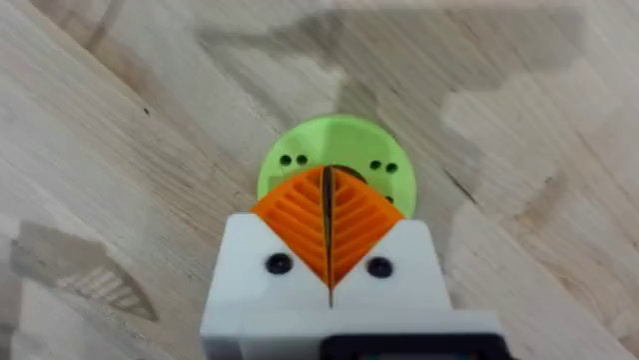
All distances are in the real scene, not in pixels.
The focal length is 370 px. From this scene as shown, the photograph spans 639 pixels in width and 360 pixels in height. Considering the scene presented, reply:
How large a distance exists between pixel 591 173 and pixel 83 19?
0.307 meters

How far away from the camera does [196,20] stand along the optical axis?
8.02 inches

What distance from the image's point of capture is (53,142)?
0.224 meters

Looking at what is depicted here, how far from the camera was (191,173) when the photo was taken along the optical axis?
225 millimetres

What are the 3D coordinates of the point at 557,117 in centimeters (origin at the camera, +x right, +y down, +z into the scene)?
(13.4, -3.3, 20.8)

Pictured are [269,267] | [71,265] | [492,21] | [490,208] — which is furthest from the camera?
[71,265]

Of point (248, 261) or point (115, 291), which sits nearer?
point (248, 261)

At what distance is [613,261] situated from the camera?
0.746 ft

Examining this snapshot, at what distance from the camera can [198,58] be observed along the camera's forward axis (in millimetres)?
209

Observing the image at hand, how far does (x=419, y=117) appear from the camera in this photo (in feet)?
0.694

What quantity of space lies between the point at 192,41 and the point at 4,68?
11.4cm

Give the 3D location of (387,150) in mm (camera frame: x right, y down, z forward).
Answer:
(37, -14, 214)

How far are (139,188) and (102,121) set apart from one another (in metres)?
0.045

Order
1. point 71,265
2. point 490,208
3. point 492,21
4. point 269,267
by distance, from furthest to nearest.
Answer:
1. point 71,265
2. point 490,208
3. point 492,21
4. point 269,267

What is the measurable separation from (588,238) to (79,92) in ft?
1.051

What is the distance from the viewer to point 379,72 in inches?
8.13

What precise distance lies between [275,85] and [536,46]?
5.76 inches

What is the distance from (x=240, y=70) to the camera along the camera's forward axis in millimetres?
209

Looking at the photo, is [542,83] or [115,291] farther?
[115,291]

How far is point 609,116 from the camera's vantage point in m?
0.207

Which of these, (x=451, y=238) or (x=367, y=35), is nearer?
(x=367, y=35)

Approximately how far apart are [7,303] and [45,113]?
0.465 feet

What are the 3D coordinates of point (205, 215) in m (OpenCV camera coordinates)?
(-0.075, 0.026, 0.231)
